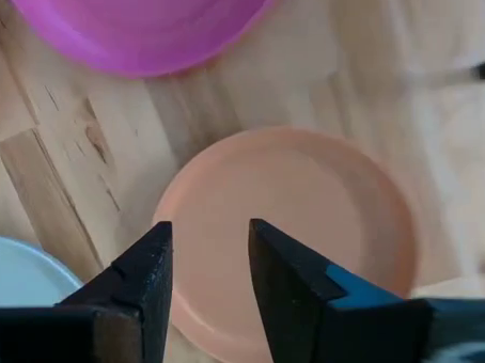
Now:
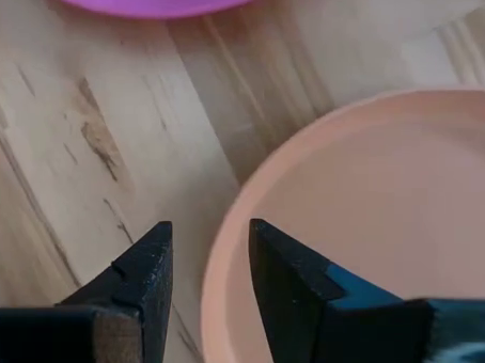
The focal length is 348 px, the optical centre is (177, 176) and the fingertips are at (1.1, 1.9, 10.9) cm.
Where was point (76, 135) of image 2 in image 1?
[81, 134]
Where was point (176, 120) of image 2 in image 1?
[143, 128]
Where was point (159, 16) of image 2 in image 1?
[139, 76]
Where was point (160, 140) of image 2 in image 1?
[133, 141]
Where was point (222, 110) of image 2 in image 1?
[172, 124]
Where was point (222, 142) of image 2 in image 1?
[171, 144]
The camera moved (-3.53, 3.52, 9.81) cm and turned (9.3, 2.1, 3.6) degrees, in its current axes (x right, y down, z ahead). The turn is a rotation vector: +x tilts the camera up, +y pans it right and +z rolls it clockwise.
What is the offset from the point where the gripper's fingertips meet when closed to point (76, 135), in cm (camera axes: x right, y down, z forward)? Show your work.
In image 1: (81, 134)
Lens distortion: small
Without the rotation = (81, 134) rotated by (-9.3, -2.1, -3.6) degrees = (67, 197)
Shift in y = 197 - 135 = 62 px
Pixels from centre = 197 - 176 = 21 px
Depth = (focal length · move down - pixels from centre · move ahead) / shift = (348 · 3.52 - 21 · 9.81) / 62 = (1224.96 - 206.01) / 62 = 1018.95 / 62 = 16.4 cm
Right of the camera = (x - centre x) · depth / focal length = (76 - 177) · 16.4 / 348 = -4.8 cm
Down from the camera = (y - centre y) · depth / focal length = (135 - 176) · 16.4 / 348 = -1.9 cm
Offset = (right, down, depth) - fingertips = (-4.8, -1.9, 16.4) - (1.1, 1.9, 10.9) = (-5.9, -3.8, 5.5) cm
Between the fingers? no
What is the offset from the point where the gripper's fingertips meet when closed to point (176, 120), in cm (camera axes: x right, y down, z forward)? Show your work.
In image 1: (143, 128)
Lens distortion: small
Without the rotation = (143, 128) rotated by (-9.3, -2.1, -3.6) degrees = (129, 187)
Shift in y = 187 - 120 = 67 px
Pixels from centre = 187 - 176 = 11 px
Depth = (focal length · move down - pixels from centre · move ahead) / shift = (348 · 3.52 - 11 · 9.81) / 67 = (1224.96 - 107.91) / 67 = 1117.05 / 67 = 16.7 cm
Right of the camera = (x - centre x) · depth / focal length = (176 - 177) · 16.7 / 348 = 0.0 cm
Down from the camera = (y - centre y) · depth / focal length = (120 - 176) · 16.7 / 348 = -2.7 cm
Offset = (right, down, depth) - fingertips = (0.0, -2.7, 16.7) - (1.1, 1.9, 10.9) = (-1.1, -4.6, 5.8) cm
Between the fingers? no
